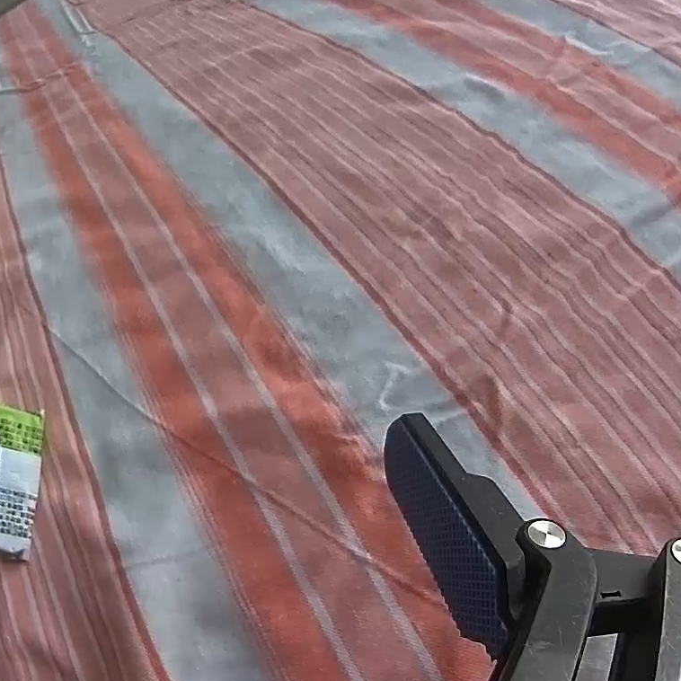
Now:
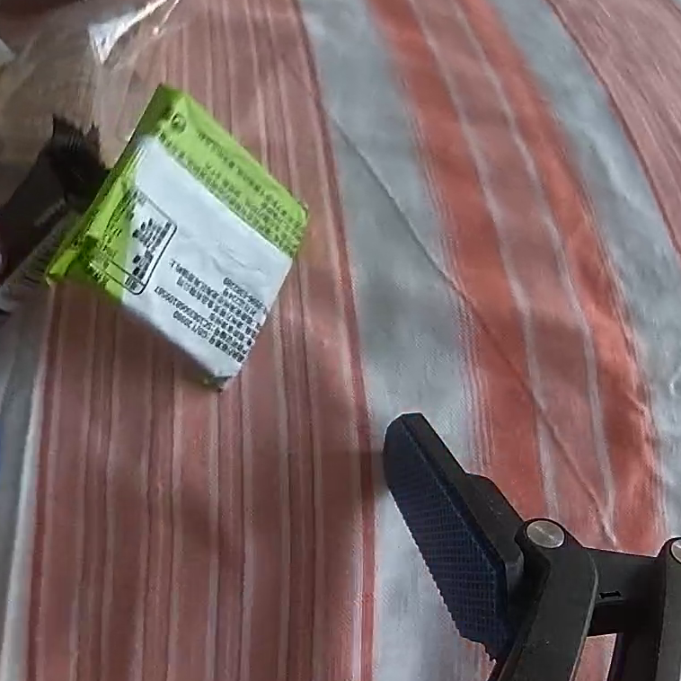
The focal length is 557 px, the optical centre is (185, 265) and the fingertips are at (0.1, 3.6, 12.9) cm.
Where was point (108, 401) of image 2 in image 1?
out of view
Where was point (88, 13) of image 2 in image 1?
out of view
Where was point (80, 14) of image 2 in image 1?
out of view
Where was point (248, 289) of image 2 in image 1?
[10, 487]
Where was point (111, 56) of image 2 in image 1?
out of view
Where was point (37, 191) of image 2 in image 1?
out of view
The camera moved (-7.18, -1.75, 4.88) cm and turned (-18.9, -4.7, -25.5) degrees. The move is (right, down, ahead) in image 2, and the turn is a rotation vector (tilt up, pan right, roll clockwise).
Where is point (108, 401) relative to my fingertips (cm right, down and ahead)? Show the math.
Match in image 1: out of view, so can't triangulate
Depth by eye ≈ 13.8 cm
Right of the camera ≈ -2.0 cm
Down from the camera ≈ 3.5 cm
From the fingertips = (right, down, depth) − fingertips = (-2.0, 3.5, 13.8) − (0.1, 3.6, 12.9) = (-2.1, -0.1, 0.9) cm
Between the fingers? maybe
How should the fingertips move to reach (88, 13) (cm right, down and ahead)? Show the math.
Match in image 1: out of view, so can't triangulate
Depth by eye ≈ 18.5 cm
Right of the camera ≈ -3.5 cm
Down from the camera ≈ -9.1 cm
From the fingertips = (right, down, depth) − fingertips = (-3.5, -9.1, 18.5) − (0.1, 3.6, 12.9) = (-3.6, -12.7, 5.6) cm
Between the fingers? no
